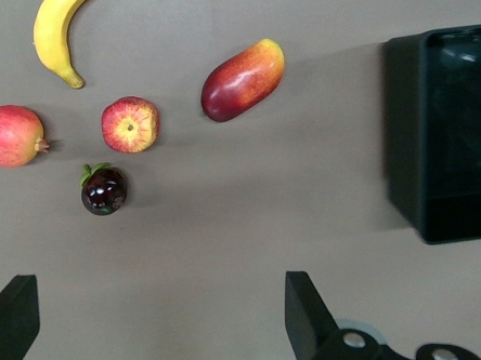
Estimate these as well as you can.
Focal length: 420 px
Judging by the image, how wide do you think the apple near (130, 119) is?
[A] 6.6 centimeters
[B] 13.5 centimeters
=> A
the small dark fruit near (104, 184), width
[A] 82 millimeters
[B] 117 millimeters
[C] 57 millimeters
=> C
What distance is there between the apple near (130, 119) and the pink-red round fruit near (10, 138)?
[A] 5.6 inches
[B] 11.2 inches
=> A
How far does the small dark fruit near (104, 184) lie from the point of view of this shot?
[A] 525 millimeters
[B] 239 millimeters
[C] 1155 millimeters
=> A
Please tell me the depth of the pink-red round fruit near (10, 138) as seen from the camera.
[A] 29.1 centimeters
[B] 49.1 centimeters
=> B
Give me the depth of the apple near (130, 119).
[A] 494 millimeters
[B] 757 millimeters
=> A
